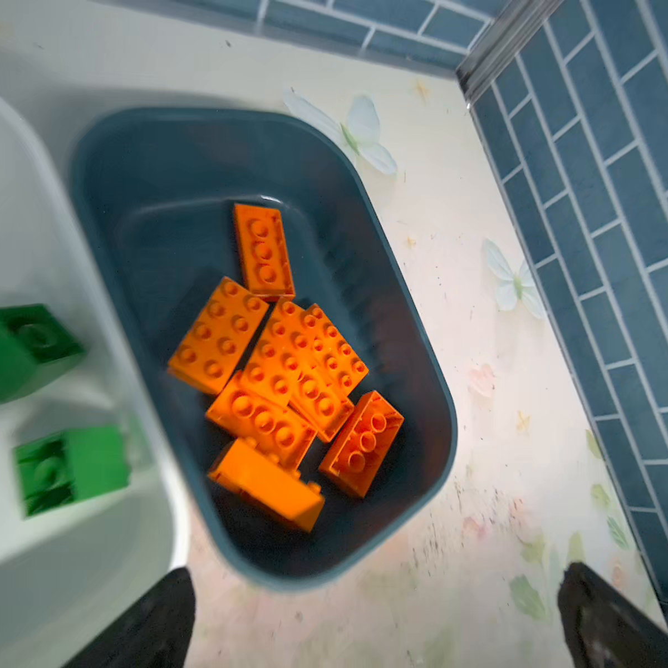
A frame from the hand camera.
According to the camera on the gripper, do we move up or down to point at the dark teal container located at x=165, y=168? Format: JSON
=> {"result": "up"}
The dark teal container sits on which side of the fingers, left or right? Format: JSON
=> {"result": "left"}
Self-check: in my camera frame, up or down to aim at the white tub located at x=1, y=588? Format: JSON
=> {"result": "down"}
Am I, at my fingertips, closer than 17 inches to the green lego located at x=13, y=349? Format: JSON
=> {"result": true}
